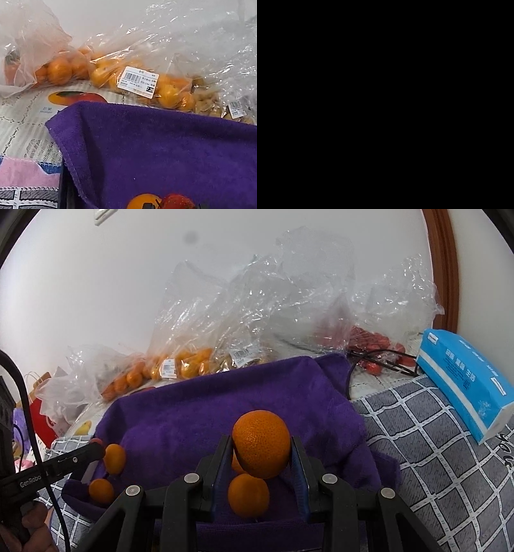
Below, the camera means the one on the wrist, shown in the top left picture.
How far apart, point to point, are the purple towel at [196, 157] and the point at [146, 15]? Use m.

0.217 m

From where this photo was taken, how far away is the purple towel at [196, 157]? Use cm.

22.4 cm

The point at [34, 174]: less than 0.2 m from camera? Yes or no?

Yes

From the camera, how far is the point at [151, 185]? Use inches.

7.1 in

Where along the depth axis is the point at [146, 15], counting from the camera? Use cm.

30.2 cm

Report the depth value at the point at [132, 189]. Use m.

0.173 m

